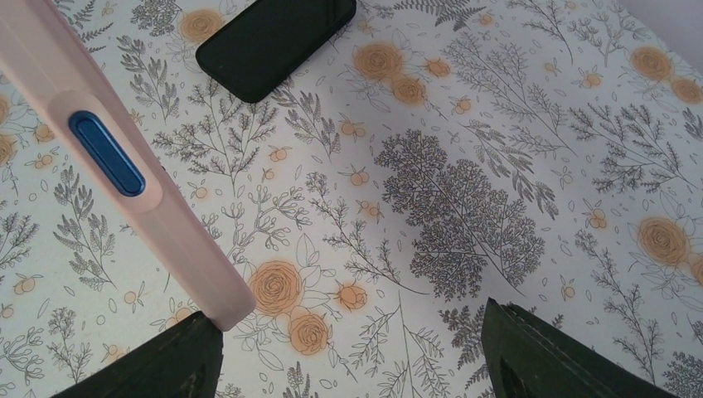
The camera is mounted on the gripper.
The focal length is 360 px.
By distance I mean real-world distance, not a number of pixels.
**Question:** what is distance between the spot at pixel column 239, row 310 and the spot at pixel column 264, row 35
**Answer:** 0.297 m

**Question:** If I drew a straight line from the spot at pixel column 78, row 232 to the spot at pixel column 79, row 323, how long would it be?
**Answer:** 0.067 m

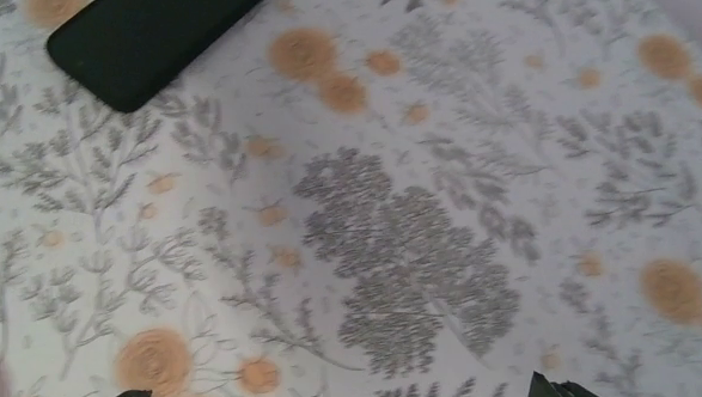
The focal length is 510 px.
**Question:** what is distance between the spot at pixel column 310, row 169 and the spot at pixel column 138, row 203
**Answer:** 0.105 m

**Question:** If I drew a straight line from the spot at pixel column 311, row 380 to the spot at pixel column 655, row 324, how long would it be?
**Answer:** 0.205 m

